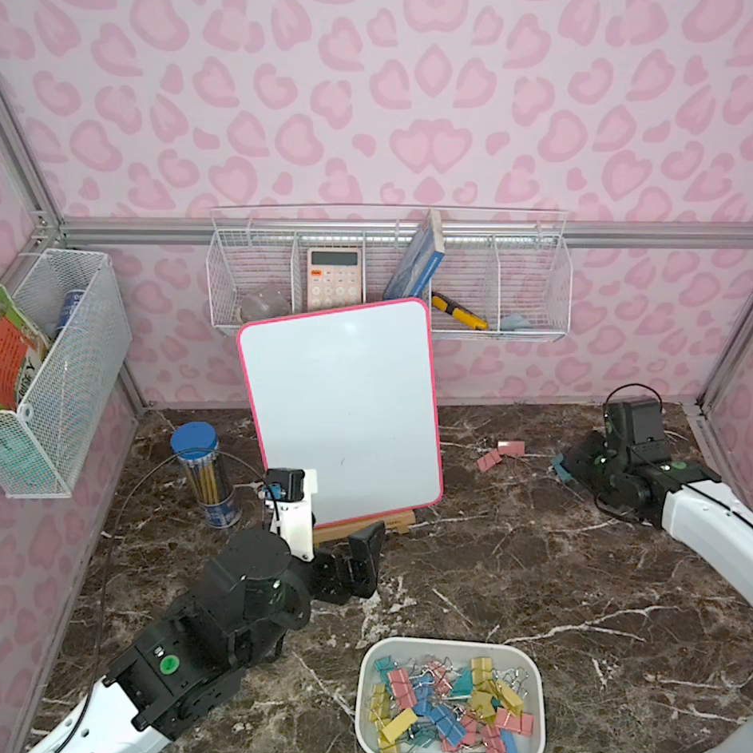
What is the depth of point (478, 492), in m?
1.092
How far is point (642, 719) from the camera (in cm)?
83.8
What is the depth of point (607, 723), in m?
0.835
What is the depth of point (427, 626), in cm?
92.7
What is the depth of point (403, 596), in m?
0.960
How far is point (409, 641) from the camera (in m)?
0.851
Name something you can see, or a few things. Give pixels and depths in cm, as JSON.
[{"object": "yellow binder clip left pile", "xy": [390, 724], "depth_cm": 77.7}, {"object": "blue lid pencil tube", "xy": [195, 444], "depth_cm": 90.6}]
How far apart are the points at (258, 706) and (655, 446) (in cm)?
63.9
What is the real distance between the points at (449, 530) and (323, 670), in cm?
31.4
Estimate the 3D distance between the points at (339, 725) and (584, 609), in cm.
41.2
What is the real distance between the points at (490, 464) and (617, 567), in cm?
28.4
